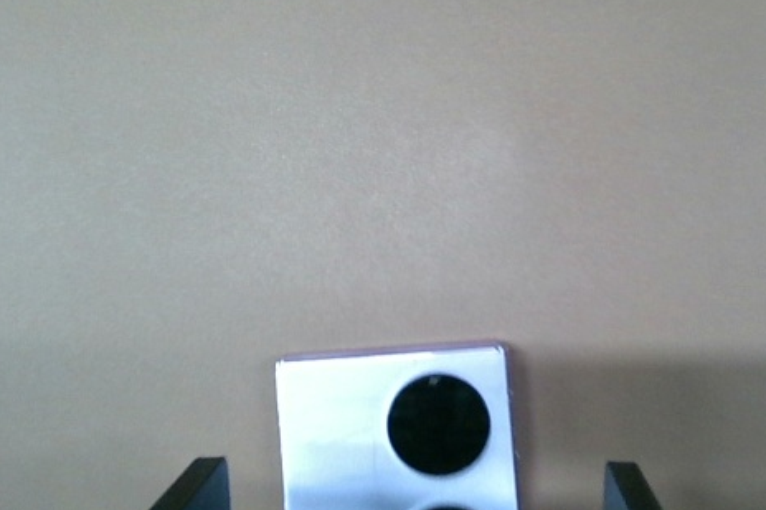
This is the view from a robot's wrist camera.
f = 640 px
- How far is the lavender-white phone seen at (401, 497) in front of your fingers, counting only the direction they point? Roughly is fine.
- approx. 32 millimetres
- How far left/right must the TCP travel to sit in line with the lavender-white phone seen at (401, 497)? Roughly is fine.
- left: 8 millimetres
